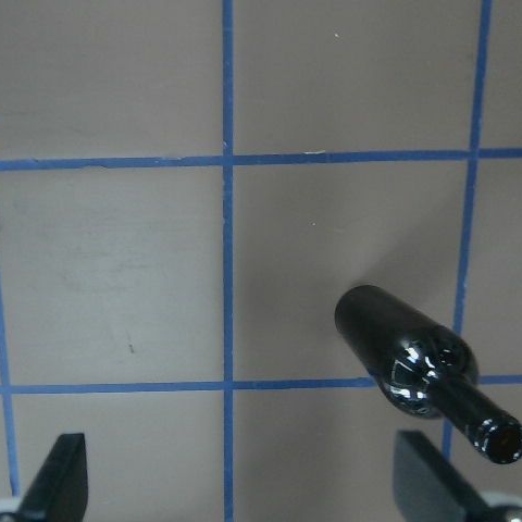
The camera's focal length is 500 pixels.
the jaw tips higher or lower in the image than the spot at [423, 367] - lower
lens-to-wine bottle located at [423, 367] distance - 35.9 centimeters
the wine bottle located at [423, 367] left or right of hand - right
